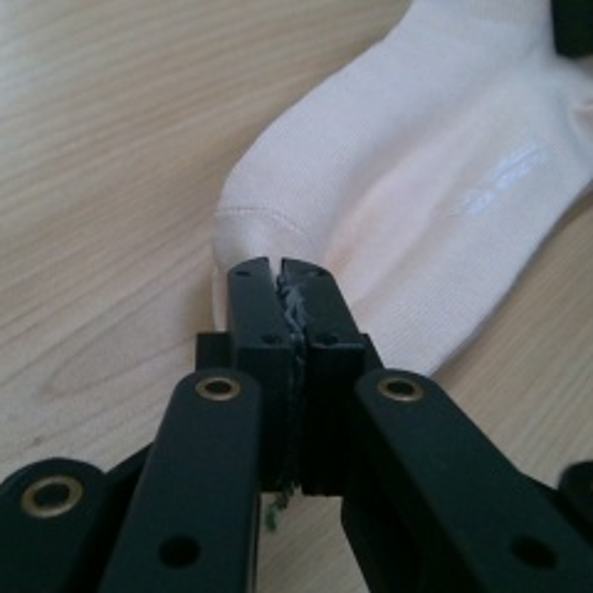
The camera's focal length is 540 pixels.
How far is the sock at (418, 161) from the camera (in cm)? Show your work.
Real span ~ 7.8 cm
Opposite edges: (328, 80), (528, 261)
Apparent span = sqrt((528 - 328)**2 + (261 - 80)**2) = 270 px
Depth = focal length * real span / apparent span = 540 * 7.8 / 270 = 15.6 cm
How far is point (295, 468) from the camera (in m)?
0.09
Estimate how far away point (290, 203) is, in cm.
12.2
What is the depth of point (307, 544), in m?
0.11
